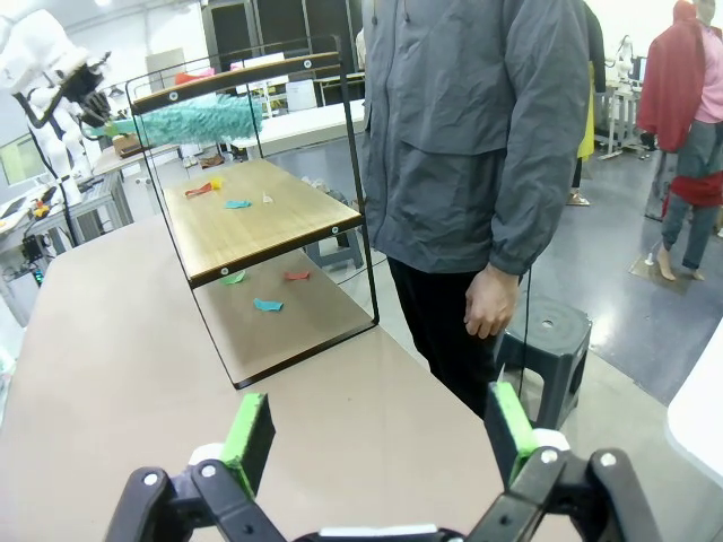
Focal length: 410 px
Find the distance between point (337, 156) and the camera. I need it in mm. Return JSON. -> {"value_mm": 4292}
How far apart are point (514, 428) and point (198, 431) in real space, point to point in mm? Return JSON. -> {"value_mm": 409}
For this photo, is point (445, 63) or point (514, 428) closer to the camera? Return JSON. -> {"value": "point (514, 428)"}
Which one's nearer, point (691, 338) or point (563, 518)? Return JSON. -> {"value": "point (563, 518)"}
Verify: point (198, 431) has smaller depth from the camera than point (132, 154). Return JSON. -> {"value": true}
